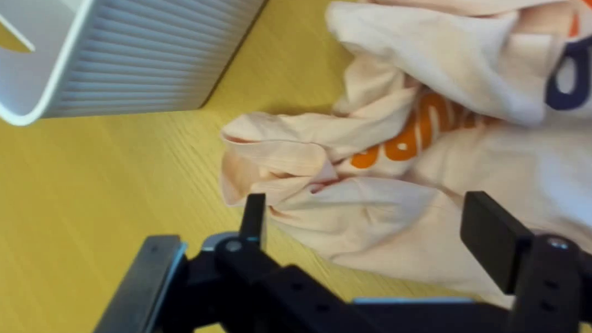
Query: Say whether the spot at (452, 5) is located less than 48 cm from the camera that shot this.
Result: yes
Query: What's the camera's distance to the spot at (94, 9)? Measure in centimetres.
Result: 20.1 cm
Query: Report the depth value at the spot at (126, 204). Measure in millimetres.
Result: 410 mm
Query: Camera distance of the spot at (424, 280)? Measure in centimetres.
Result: 28.4 cm
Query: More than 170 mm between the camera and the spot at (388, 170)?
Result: yes
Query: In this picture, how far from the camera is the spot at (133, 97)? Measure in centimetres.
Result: 27.7 cm
